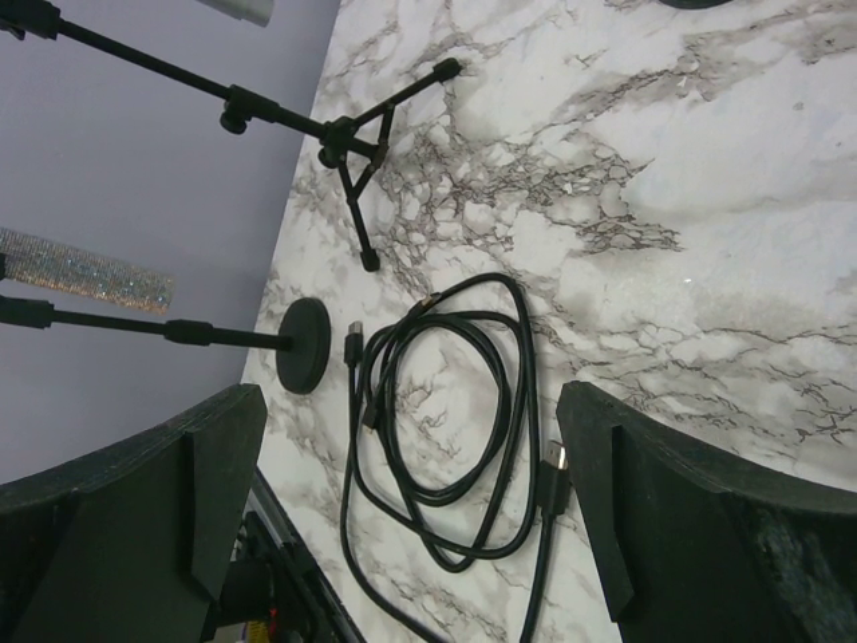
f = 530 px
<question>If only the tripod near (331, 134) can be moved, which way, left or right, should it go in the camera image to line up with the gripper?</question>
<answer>right</answer>
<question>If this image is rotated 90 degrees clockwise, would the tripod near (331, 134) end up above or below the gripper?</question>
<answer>above</answer>
